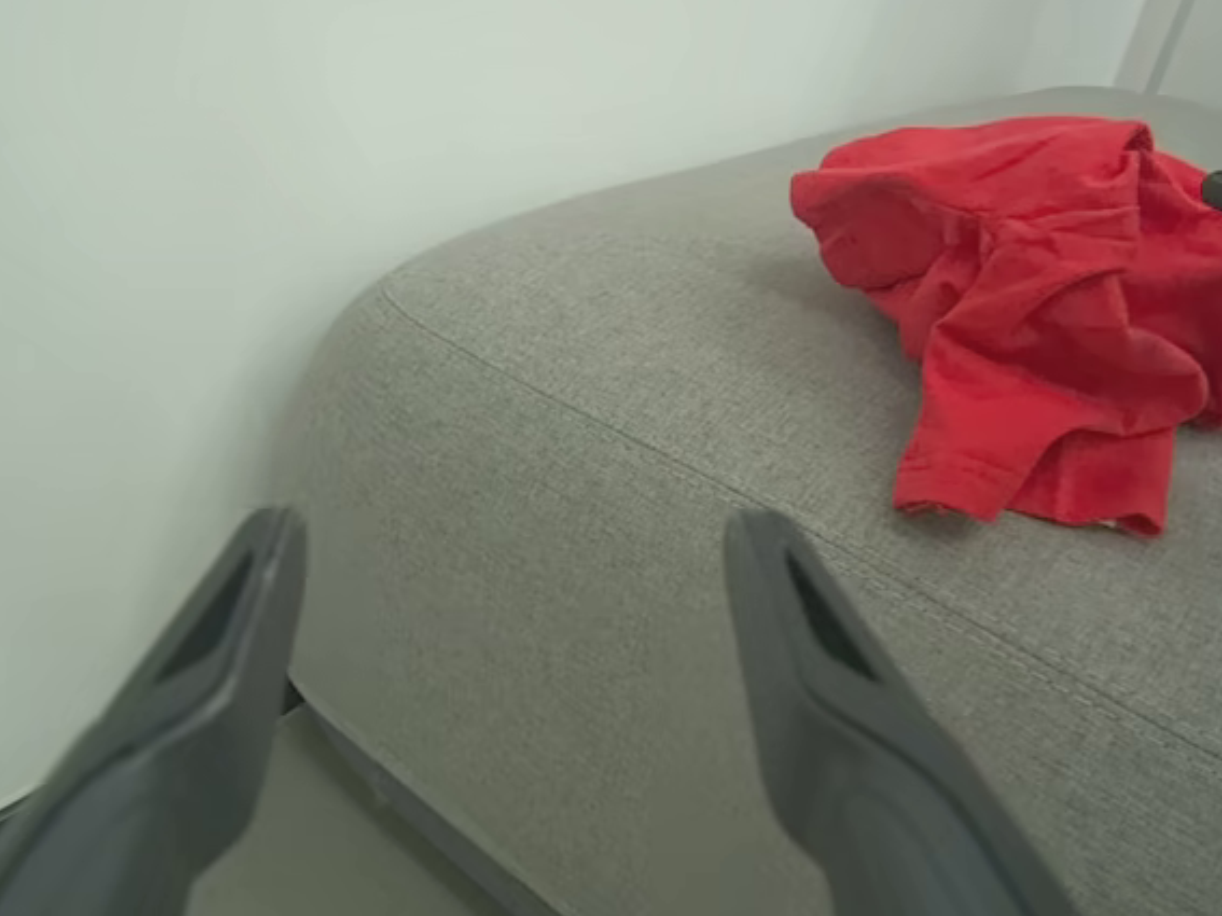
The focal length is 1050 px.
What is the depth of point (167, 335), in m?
0.48
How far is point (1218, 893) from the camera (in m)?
0.29
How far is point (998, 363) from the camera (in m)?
0.35
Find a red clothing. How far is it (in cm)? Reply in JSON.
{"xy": [1102, 313], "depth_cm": 32.7}
